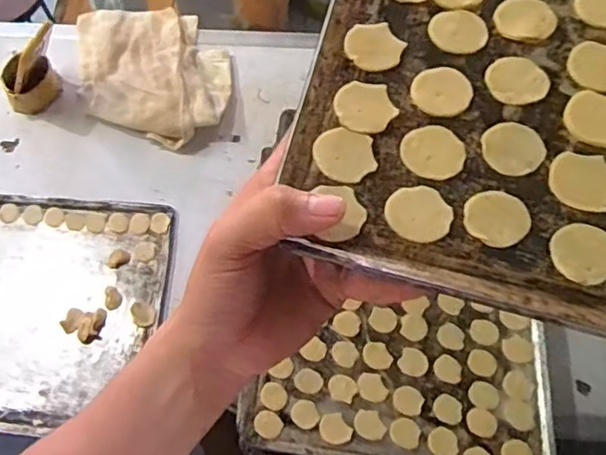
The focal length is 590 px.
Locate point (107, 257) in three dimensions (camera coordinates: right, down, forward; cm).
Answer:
(-27.9, 4.4, 81.6)

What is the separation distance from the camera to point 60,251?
0.811m

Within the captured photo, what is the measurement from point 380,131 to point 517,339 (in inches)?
19.83

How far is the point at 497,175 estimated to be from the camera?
12.55 inches

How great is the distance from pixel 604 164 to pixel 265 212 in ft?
0.566

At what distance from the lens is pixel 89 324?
0.760 meters

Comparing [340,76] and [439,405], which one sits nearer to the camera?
[340,76]

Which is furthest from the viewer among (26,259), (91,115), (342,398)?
(91,115)

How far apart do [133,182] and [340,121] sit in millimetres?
697

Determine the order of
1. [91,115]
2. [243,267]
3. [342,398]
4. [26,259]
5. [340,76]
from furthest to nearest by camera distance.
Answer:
[91,115]
[26,259]
[342,398]
[340,76]
[243,267]

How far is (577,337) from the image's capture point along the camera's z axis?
32.50 inches

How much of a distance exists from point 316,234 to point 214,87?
2.311 feet

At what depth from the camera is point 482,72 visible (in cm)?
34.0

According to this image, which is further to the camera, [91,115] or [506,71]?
[91,115]

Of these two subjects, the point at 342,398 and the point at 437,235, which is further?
the point at 342,398

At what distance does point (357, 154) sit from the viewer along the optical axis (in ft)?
1.042

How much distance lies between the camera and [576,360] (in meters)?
0.821

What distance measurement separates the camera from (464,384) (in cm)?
72.0

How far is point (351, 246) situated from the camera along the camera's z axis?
296 millimetres

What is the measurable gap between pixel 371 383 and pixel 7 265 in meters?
0.522

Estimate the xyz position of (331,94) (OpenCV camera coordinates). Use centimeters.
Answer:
(1.5, -7.3, 32.9)

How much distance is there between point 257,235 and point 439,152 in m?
0.109

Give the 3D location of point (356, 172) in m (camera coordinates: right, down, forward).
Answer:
(0.026, -0.029, 0.315)
